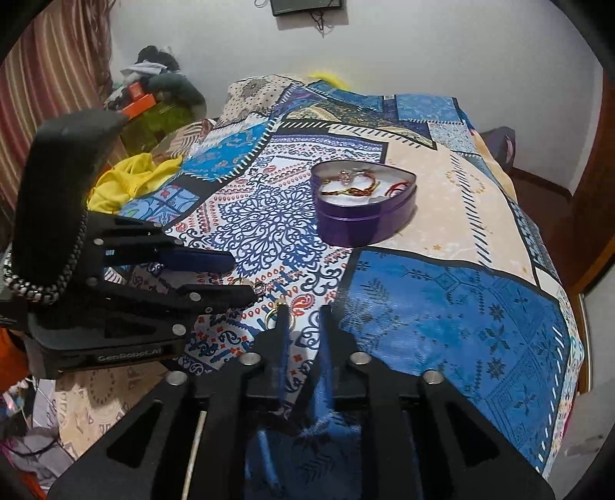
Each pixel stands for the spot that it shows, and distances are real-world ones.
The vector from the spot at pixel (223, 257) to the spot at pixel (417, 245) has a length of 14.9 centimetres.
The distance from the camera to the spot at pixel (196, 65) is 117.4 centimetres.
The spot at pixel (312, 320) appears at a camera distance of 14.2 centimetres.
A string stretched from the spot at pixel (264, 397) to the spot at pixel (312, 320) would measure 8.0 centimetres.
